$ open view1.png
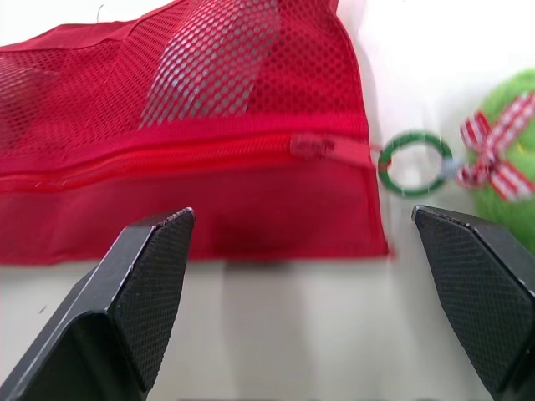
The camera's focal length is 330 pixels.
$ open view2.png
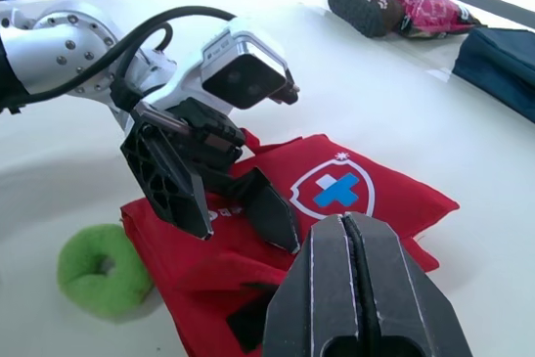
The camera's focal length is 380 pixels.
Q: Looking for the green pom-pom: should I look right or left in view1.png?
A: right
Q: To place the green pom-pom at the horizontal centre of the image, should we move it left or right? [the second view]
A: right
